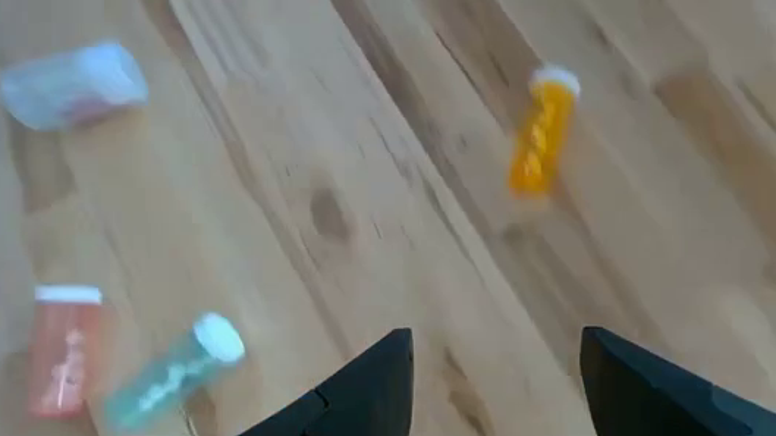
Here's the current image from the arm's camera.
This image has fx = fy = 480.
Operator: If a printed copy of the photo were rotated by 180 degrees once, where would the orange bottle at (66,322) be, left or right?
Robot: right
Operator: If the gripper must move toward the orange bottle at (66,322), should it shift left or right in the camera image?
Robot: left
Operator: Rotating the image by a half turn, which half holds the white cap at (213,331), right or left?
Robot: right
